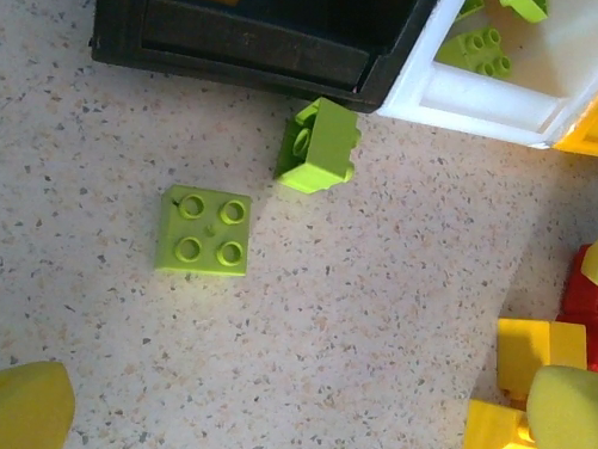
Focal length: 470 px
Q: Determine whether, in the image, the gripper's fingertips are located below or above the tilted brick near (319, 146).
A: Below
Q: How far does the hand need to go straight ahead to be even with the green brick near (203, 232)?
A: Roughly 8 cm
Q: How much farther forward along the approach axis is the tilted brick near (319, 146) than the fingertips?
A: Roughly 11 cm
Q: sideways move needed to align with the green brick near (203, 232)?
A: Left: 4 cm
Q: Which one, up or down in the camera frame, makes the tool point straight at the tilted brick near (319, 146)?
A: Up
